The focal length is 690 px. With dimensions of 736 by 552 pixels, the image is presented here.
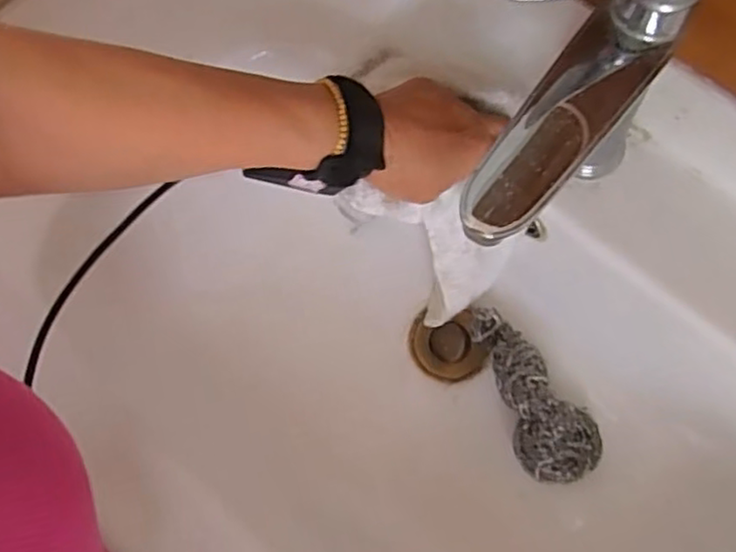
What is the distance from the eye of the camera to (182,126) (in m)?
0.341

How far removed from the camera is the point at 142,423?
0.451 meters

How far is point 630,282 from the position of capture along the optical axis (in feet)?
1.610

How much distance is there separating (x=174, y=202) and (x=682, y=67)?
1.271 feet

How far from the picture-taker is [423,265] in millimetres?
596

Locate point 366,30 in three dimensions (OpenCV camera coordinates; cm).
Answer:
(-0.1, -19.4, 54.7)

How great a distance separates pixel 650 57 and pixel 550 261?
0.193 metres

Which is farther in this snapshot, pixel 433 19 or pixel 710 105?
pixel 433 19

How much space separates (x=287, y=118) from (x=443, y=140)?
103 millimetres

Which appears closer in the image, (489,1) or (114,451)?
(114,451)

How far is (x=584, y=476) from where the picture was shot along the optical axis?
508 mm

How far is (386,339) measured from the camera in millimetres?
584

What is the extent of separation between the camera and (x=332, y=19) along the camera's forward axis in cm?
54.9

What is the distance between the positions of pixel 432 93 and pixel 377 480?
27.8 cm

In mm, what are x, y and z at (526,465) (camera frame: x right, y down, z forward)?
(118, 141, 516)

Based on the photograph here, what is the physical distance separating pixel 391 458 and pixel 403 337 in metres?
0.105

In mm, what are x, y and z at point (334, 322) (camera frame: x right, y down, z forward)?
(-28, 39, 584)

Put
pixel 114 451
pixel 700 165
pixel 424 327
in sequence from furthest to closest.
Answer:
pixel 424 327
pixel 700 165
pixel 114 451

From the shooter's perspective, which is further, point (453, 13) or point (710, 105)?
point (453, 13)

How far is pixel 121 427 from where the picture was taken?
0.440 metres

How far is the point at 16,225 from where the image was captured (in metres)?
0.472

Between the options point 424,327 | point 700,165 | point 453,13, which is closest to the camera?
point 700,165

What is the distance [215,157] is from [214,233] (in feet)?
0.706
